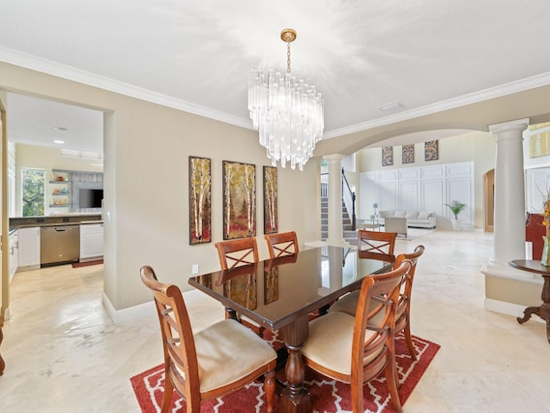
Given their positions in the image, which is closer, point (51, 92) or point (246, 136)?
point (51, 92)

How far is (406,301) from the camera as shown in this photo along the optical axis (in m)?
1.65

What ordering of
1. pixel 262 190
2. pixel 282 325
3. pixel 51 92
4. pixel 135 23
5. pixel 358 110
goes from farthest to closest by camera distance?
pixel 262 190, pixel 358 110, pixel 51 92, pixel 135 23, pixel 282 325

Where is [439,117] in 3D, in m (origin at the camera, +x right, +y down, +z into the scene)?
(2.10, -1.13, 2.91)

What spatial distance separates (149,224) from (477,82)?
3904 millimetres

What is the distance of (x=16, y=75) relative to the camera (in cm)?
219

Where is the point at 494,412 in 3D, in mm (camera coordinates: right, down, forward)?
(1307, 1223, 1344)

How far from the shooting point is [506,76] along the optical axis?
2256 millimetres

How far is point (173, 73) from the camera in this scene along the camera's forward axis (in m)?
2.41

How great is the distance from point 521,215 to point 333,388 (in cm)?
271

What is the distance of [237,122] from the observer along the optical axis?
3.55m

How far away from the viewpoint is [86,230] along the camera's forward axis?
16.6 ft

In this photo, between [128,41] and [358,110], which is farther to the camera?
[358,110]

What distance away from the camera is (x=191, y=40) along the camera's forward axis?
6.21ft

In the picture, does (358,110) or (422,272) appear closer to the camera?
(358,110)

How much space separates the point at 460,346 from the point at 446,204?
388 inches

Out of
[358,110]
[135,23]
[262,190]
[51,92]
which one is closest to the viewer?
[135,23]

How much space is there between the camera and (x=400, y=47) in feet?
6.22

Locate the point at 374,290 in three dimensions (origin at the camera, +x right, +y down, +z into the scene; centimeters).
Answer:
(46, 38, 107)

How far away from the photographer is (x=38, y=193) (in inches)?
233

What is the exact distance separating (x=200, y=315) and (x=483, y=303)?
11.0 ft

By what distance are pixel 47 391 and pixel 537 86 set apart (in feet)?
16.0

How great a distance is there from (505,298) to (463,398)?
171cm
